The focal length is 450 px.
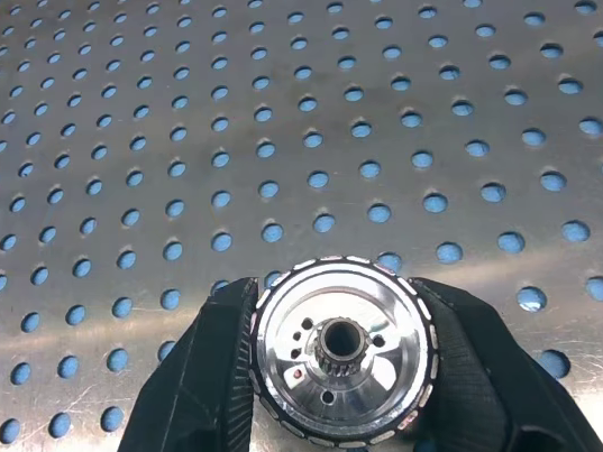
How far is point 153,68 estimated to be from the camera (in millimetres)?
197

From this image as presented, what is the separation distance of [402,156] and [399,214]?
0.022 m

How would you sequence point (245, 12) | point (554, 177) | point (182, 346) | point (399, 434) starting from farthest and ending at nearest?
point (245, 12) → point (554, 177) → point (399, 434) → point (182, 346)

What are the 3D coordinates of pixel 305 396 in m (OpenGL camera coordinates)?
(0.001, -0.034, -0.086)

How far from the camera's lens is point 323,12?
0.629ft

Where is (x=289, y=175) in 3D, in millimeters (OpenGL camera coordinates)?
(-4, 17, -154)

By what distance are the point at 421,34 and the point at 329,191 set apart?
0.253 feet

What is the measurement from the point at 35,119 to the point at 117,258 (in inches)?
3.73

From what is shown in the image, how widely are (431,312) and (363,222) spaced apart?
0.056m

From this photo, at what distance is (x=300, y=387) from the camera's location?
0.286ft

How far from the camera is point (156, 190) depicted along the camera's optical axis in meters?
0.162

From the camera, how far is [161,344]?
13.3 centimetres

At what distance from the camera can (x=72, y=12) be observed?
0.761ft

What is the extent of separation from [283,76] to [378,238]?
0.081m

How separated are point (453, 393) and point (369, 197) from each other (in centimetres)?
7.6

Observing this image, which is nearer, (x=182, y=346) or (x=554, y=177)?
(x=182, y=346)

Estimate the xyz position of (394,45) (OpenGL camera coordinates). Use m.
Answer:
(0.036, 0.070, -0.175)

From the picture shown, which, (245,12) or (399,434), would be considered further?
(245,12)

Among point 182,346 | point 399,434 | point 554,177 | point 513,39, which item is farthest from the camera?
point 513,39

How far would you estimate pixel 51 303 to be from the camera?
0.146 meters

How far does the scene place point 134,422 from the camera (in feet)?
0.195

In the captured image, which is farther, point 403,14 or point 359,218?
point 403,14

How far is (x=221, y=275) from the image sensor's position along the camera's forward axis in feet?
0.462
